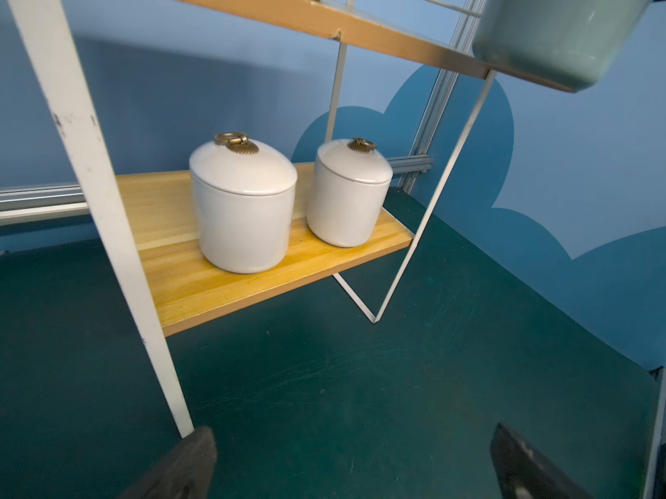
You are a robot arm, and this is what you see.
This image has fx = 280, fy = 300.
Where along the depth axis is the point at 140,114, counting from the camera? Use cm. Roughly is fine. 42 centimetres
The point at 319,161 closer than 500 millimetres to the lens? Yes
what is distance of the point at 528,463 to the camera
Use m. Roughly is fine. 0.07 metres
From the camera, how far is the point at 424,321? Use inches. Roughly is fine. 18 inches
